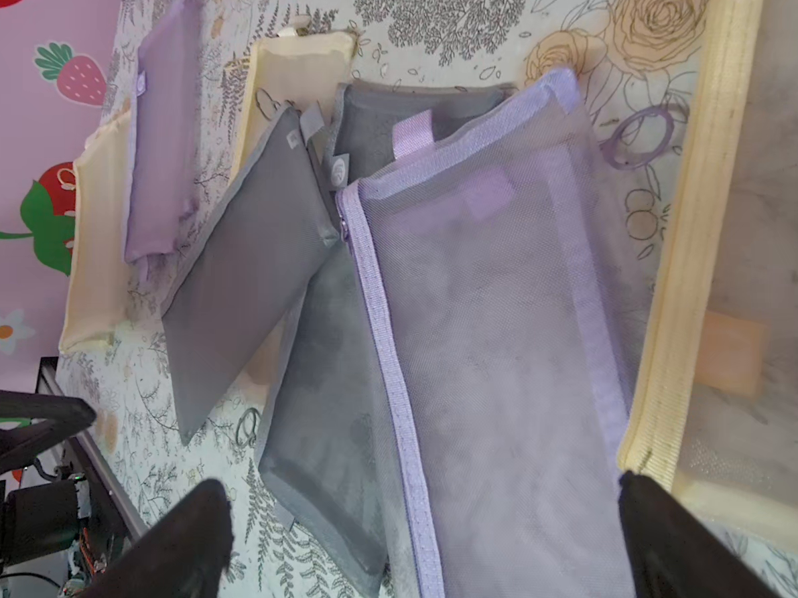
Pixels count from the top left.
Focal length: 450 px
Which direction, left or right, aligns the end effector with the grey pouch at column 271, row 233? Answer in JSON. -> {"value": "left"}
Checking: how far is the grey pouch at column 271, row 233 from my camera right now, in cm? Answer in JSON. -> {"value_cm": 29.6}
